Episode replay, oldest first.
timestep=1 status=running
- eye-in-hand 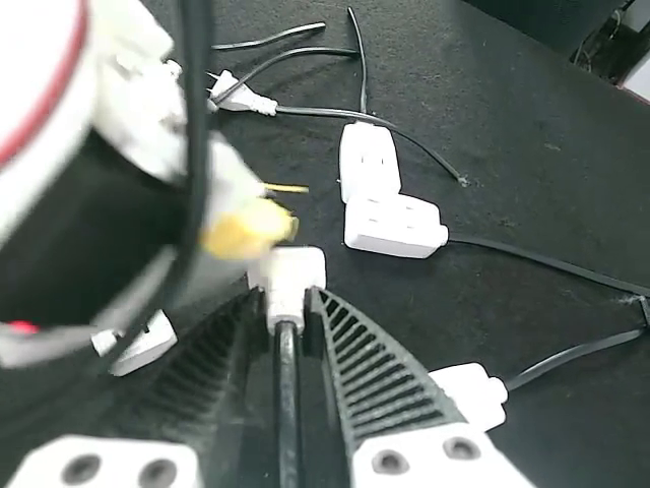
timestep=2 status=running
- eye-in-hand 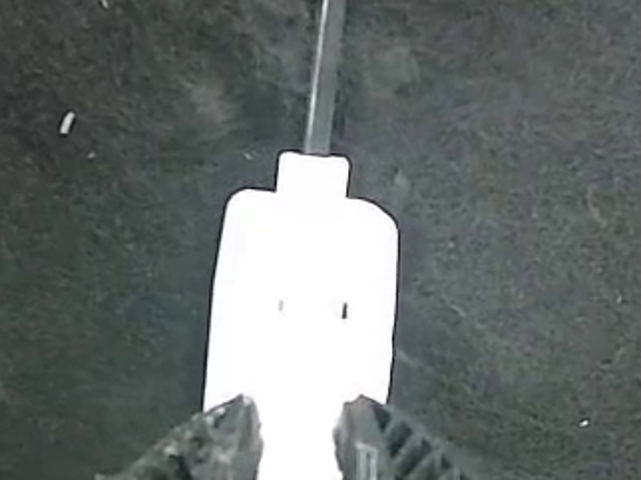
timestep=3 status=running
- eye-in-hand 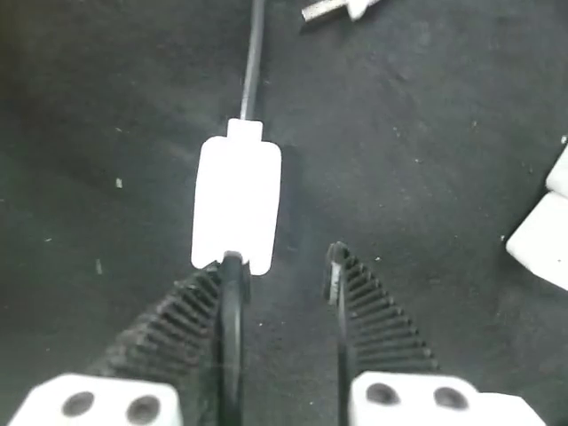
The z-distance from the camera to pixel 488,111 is 15.4 centimeters.
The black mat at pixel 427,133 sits 15.7 centimeters from the camera.
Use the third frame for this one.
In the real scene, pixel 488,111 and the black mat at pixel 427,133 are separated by 2.4 centimeters, point to point.
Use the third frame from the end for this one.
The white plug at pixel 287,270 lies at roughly 13.9 centimeters from the camera.
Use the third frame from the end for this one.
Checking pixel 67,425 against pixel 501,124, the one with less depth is pixel 67,425.
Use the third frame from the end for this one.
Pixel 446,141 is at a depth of 31.0 centimeters.
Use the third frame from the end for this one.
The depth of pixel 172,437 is 8.0 centimeters.
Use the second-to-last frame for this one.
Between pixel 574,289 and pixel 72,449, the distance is 9.4 centimeters.
